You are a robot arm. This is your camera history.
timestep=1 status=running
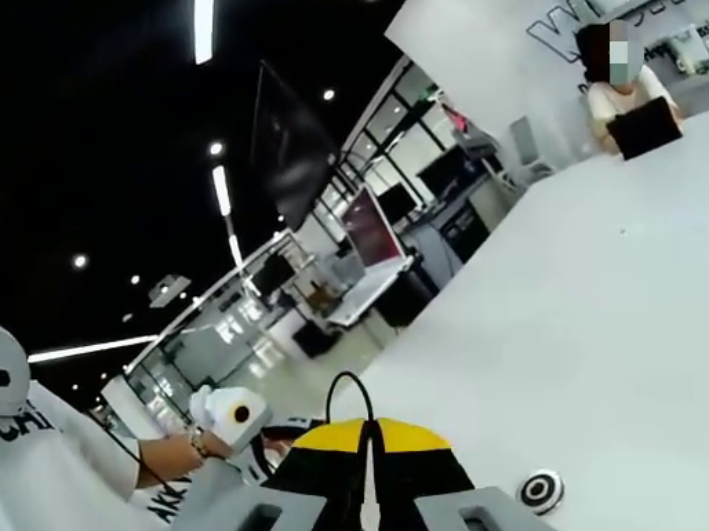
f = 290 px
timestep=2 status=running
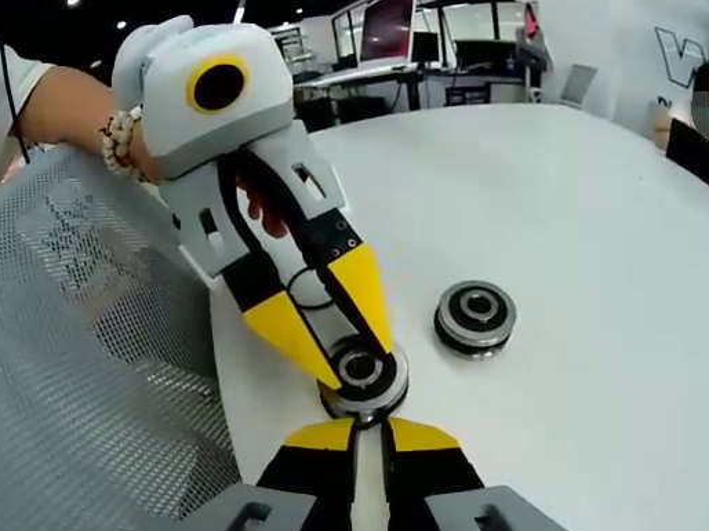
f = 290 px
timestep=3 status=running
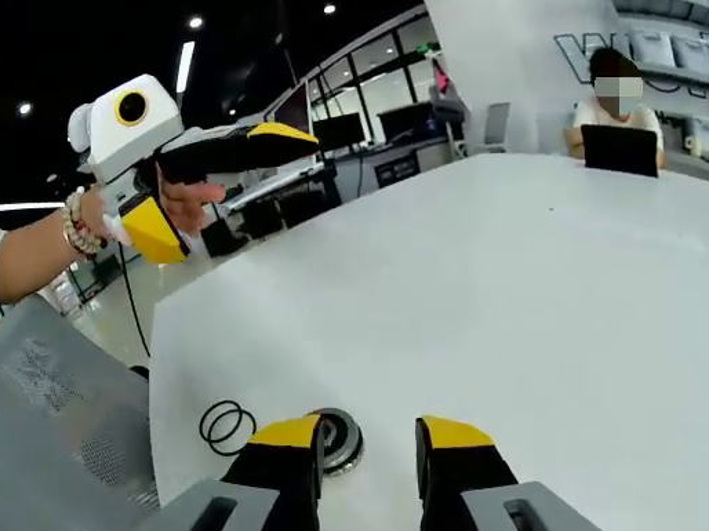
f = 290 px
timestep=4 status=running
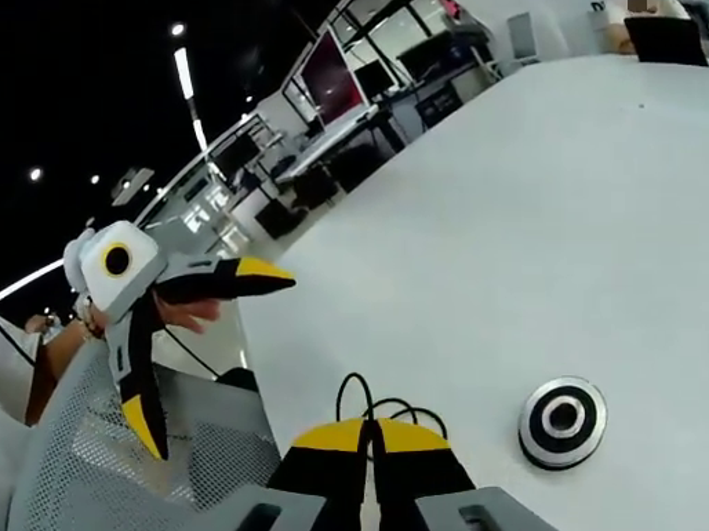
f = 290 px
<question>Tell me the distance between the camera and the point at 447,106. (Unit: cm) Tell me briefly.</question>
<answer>Depth: 189 centimeters.</answer>
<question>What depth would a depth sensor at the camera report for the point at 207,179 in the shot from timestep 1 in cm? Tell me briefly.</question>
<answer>316 centimeters.</answer>
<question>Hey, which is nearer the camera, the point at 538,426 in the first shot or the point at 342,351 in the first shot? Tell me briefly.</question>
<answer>Going with the point at 538,426 in the first shot.</answer>
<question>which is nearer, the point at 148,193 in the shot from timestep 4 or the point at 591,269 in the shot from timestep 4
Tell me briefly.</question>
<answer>Closer: the point at 591,269 in the shot from timestep 4</answer>
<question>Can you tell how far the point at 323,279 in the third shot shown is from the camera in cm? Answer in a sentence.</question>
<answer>The camera is 37 centimeters from the point at 323,279 in the third shot shown.</answer>
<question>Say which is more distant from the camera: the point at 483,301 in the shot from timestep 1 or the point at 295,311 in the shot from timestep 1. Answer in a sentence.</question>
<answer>The point at 295,311 in the shot from timestep 1 lies farther out.</answer>
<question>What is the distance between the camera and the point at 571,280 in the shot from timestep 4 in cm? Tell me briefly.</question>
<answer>Approximately 15 centimeters.</answer>
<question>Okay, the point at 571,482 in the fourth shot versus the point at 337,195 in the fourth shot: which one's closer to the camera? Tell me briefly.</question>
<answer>Looks like the point at 571,482 in the fourth shot.</answer>
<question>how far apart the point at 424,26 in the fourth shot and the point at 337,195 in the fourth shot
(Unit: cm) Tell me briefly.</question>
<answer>Roughly 247 centimeters in a straight line.</answer>
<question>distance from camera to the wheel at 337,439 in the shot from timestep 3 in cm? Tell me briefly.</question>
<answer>Roughly 14 centimeters from the viewpoint.</answer>
